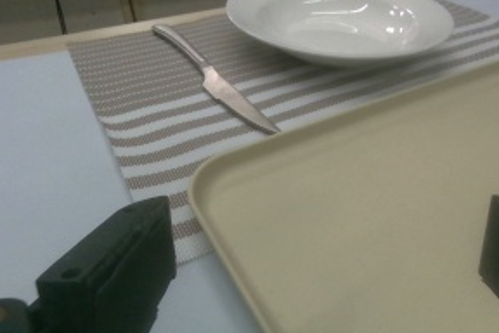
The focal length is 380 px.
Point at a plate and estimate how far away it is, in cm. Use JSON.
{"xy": [340, 18], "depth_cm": 40.3}
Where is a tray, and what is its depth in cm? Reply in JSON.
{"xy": [409, 243], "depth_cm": 19.9}
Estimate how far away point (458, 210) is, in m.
0.217
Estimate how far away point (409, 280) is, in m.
0.183
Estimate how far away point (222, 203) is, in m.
0.213
